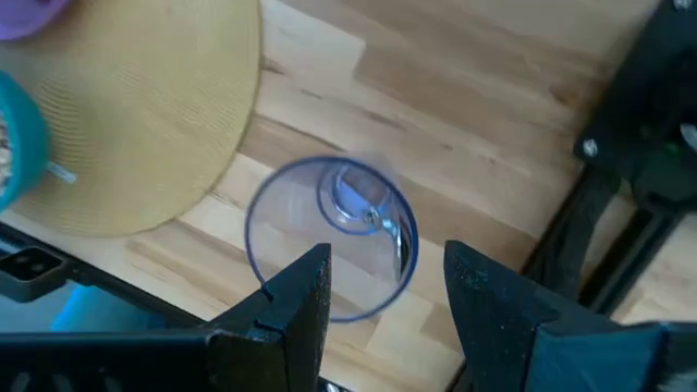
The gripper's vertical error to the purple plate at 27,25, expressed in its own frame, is 0.087 m up.
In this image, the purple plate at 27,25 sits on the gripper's left.
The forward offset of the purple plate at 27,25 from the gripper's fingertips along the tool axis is 0.233 m.
